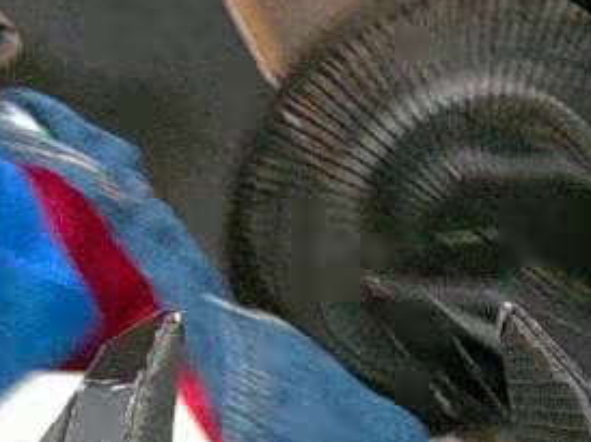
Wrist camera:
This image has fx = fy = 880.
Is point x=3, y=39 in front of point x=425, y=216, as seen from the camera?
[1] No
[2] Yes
[1]
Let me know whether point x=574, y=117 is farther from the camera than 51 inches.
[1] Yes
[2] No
[2]
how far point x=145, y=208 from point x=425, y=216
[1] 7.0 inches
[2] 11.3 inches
[2]
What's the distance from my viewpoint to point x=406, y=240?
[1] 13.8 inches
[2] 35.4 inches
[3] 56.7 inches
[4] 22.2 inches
[4]
